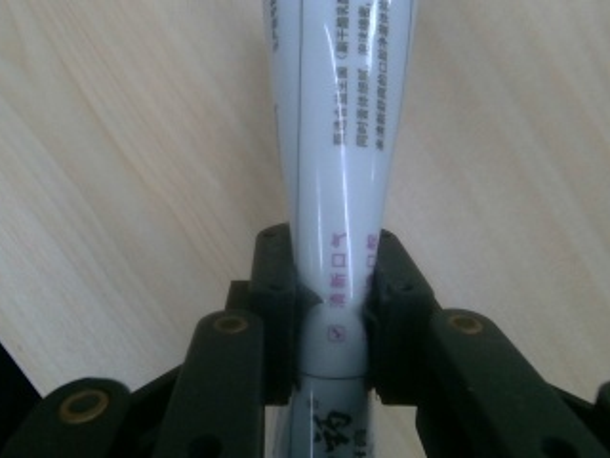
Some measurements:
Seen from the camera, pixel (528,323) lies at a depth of 171 millimetres.
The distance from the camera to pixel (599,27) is 169 millimetres.
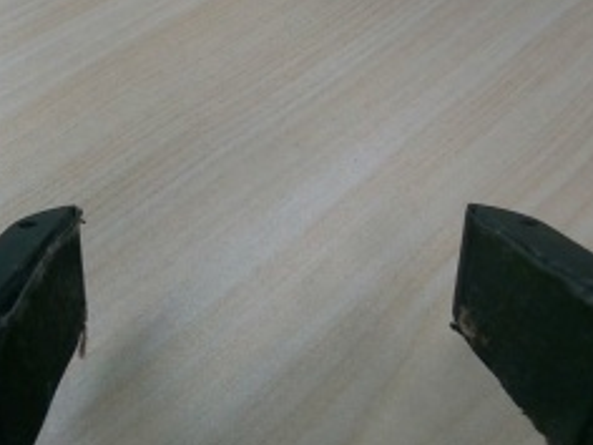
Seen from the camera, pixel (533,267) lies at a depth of 80 millimetres.
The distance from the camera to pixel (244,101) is 153 millimetres.
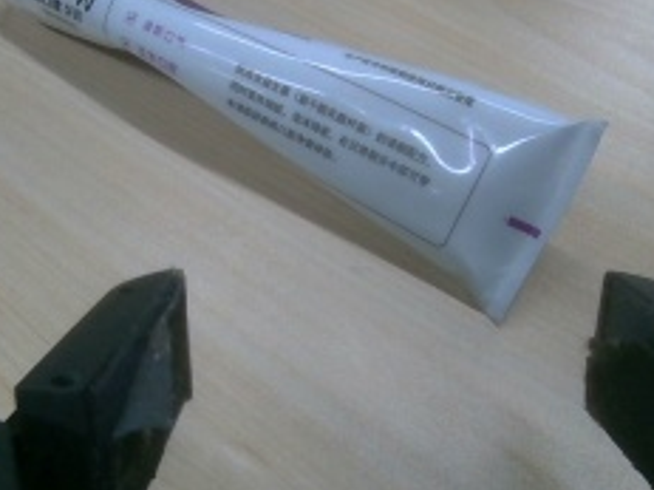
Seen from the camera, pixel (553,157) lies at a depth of 128 millimetres.
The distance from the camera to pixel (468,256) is 137 millimetres.
